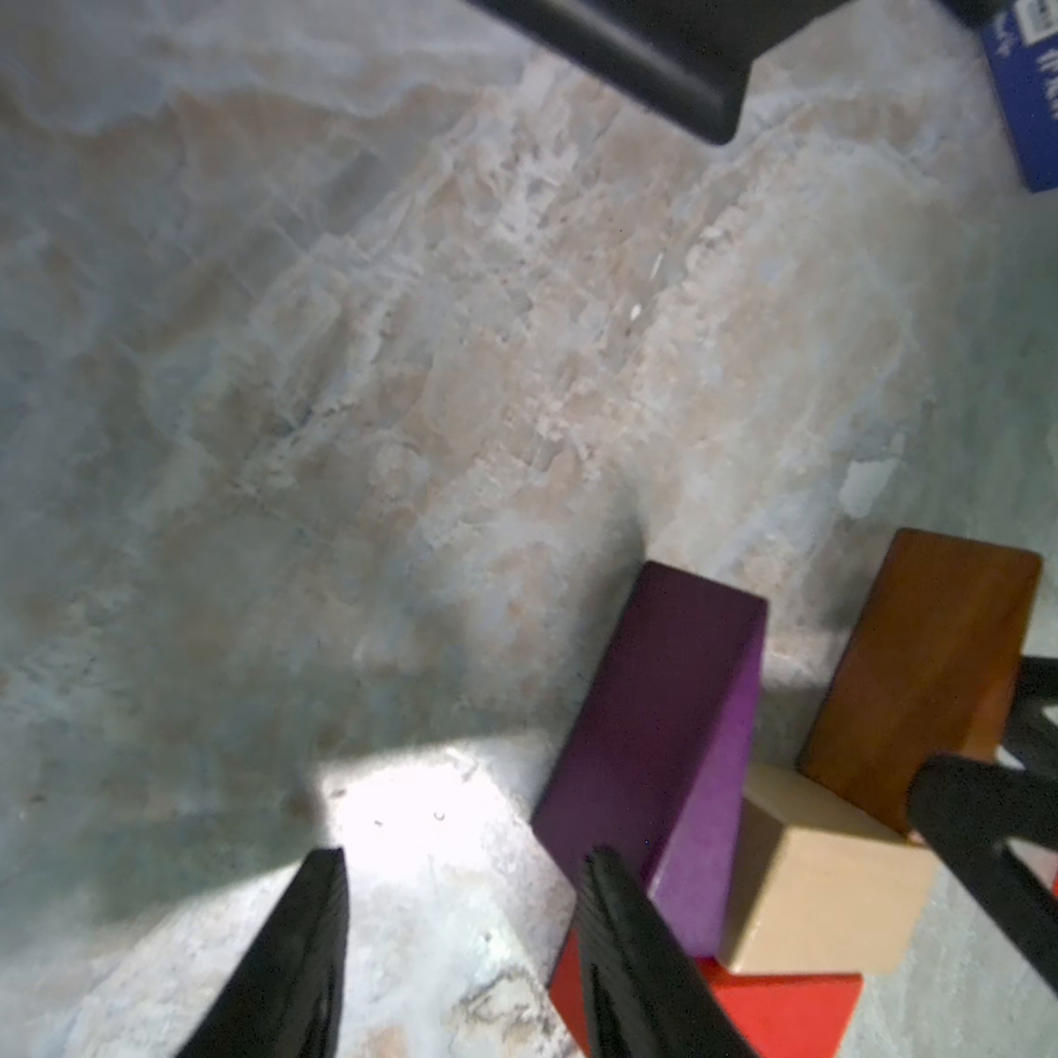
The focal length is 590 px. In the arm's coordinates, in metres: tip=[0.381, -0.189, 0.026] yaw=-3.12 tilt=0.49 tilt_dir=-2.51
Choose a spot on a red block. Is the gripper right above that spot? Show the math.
Red block: pixel (789, 1016)
Going straight down, the gripper lands at: (423, 814)
Offset right in the image ≈ 0.068 m
Offset up in the image ≈ -0.044 m
Image right, in the arm's axes = (cos(yaw), sin(yaw)) = (cos(-3.12), sin(-3.12)) = (-1.000, -0.022)
Image up, in the arm's axes = (-sin(yaw), cos(yaw)) = (0.022, -1.000)
Move = offset right * image right + offset up * image up = 0.068 * (-1.000, -0.022) + (-0.044) * (0.022, -1.000) = (-0.069, 0.043) m
New position = tip + move = (0.381, -0.189) + (-0.069, 0.043) = (0.312, -0.146) m
Distance to move = sqrt((-0.069)^2 + 0.043^2) = 0.081 m
Lined up (within 0.02 m)? 0.081 >= 0.02, so no
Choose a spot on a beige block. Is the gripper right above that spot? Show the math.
Beige block: pixel (830, 879)
Going straight down, the gripper lands at: (423, 814)
Offset right in the image ≈ 0.075 m
Offset up in the image ≈ -0.016 m
Image right, in the arm's axes = (cos(yaw), sin(yaw)) = (cos(-3.12), sin(-3.12)) = (-1.000, -0.022)
Image up, in the arm's axes = (-sin(yaw), cos(yaw)) = (0.022, -1.000)
Move = offset right * image right + offset up * image up = 0.075 * (-1.000, -0.022) + (-0.016) * (0.022, -1.000) = (-0.075, 0.014) m
New position = tip + move = (0.381, -0.189) + (-0.075, 0.014) = (0.306, -0.175) m
Distance to move = sqrt((-0.075)^2 + 0.014^2) = 0.076 m
Lined up (within 0.02 m)? 0.076 >= 0.02, so no
